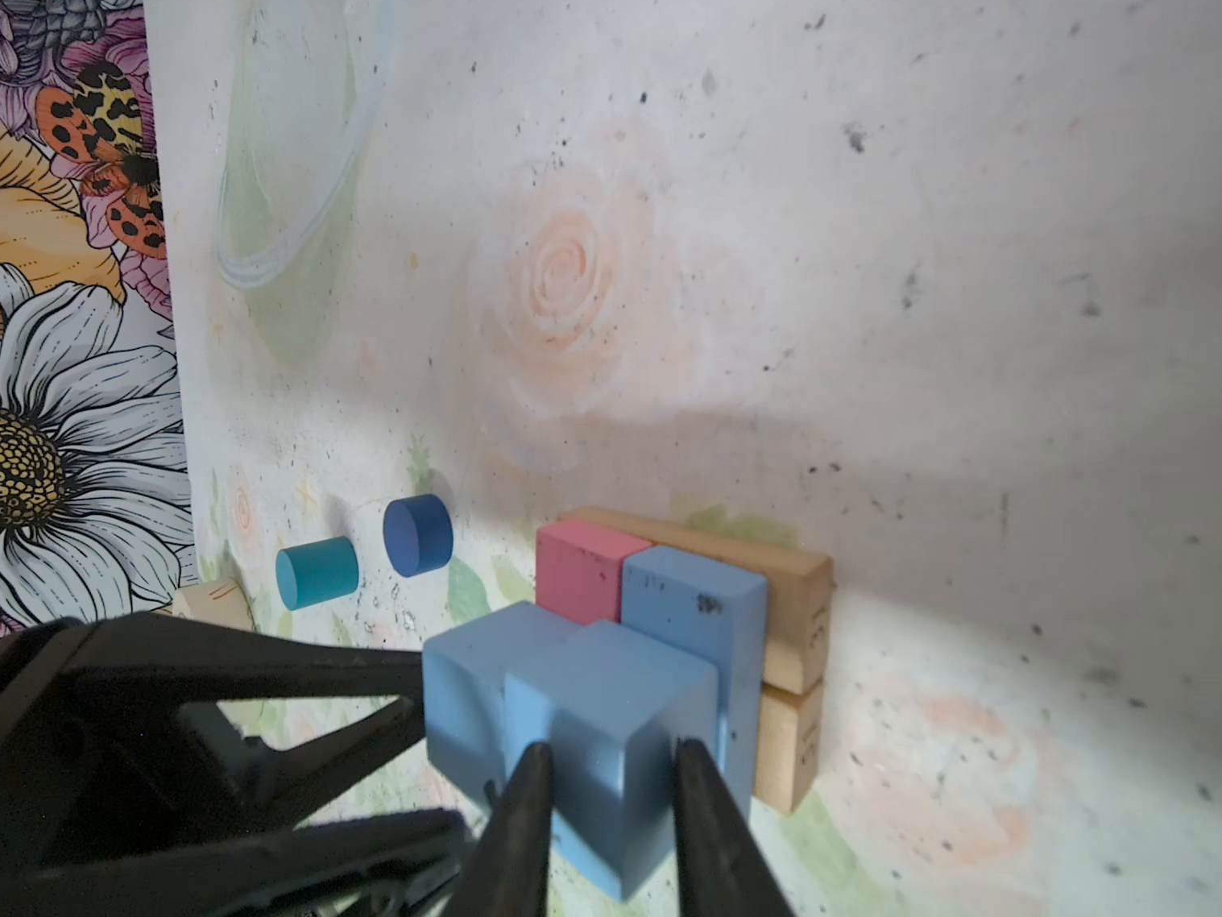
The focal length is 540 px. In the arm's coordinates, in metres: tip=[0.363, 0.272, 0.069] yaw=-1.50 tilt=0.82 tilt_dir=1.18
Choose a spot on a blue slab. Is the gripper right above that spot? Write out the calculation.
Blue slab: at (693, 603)
Where the gripper would land: (605, 773)
Gap right in the image ≈ 0.000 m
Gap up in the image ≈ 0.021 m
Image right, in the arm's axes = (cos(yaw), sin(yaw)) = (cos(-1.50), sin(-1.50)) = (0.071, -0.997)
Image up, in the arm's axes = (-sin(yaw), cos(yaw)) = (0.997, 0.071)
Move = gap right × image right + gap up × image up = 0.000 × (0.071, -0.997) + 0.021 × (0.997, 0.071) = (0.021, 0.001) m
Goal = tip + move = (0.363, 0.272) + (0.021, 0.001) = (0.384, 0.273) m
Distance to move = √(0.021² + 0.001²) = 0.021 m
Lined up (within 0.02 m)? 0.021 ≥ 0.02, so no
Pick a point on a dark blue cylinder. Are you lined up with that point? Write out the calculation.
Dark blue cylinder: at (420, 536)
Where the gripper would land: (605, 773)
Gap right in the image ≈ -0.136 m
Gap up in the image ≈ 0.007 m
Image right, in the arm's axes = (cos(yaw), sin(yaw)) = (cos(-1.50), sin(-1.50)) = (0.071, -0.997)
Image up, in the arm's axes = (-sin(yaw), cos(yaw)) = (0.997, 0.071)
Move = gap right × image right + gap up × image up = -0.136 × (0.071, -0.997) + 0.007 × (0.997, 0.071) = (-0.003, 0.136) m
Goal = tip + move = (0.363, 0.272) + (-0.003, 0.136) = (0.360, 0.408) m
Distance to move = √((-0.003)² + 0.136²) = 0.136 m
Lined up (within 0.02 m)? 0.136 ≥ 0.02, so no
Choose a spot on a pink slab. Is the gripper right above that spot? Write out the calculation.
Pink slab: at (581, 552)
Where the gripper would land: (605, 773)
Gap right in the image ≈ -0.031 m
Gap up in the image ≈ 0.025 m
Image right, in the arm's axes = (cos(yaw), sin(yaw)) = (cos(-1.50), sin(-1.50)) = (0.071, -0.997)
Image up, in the arm's axes = (-sin(yaw), cos(yaw)) = (0.997, 0.071)
Move = gap right × image right + gap up × image up = -0.031 × (0.071, -0.997) + 0.025 × (0.997, 0.071) = (0.023, 0.033) m
Goal = tip + move = (0.363, 0.272) + (0.023, 0.033) = (0.386, 0.305) m
Distance to move = √(0.023² + 0.033²) = 0.040 m
Lined up (within 0.02 m)? 0.040 ≥ 0.02, so no
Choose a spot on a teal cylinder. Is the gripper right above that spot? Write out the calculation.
Teal cylinder: at (317, 569)
Where the gripper would land: (605, 773)
Gap right in the image ≈ -0.229 m
Gap up in the image ≈ -0.025 m (measured parallel to the ground, though from here the point appears above the landing spot)
Image right, in the arm's axes = (cos(yaw), sin(yaw)) = (cos(-1.50), sin(-1.50)) = (0.071, -0.997)
Image up, in the arm's axes = (-sin(yaw), cos(yaw)) = (0.997, 0.071)
Move = gap right × image right + gap up × image up = -0.229 × (0.071, -0.997) + (-0.025) × (0.997, 0.071) = (-0.041, 0.227) m
Goal = tip + move = (0.363, 0.272) + (-0.041, 0.227) = (0.322, 0.499) m
Distance to move = √((-0.041)² + 0.227²) = 0.231 m
Lined up (within 0.02 m)? 0.231 ≥ 0.02, so no
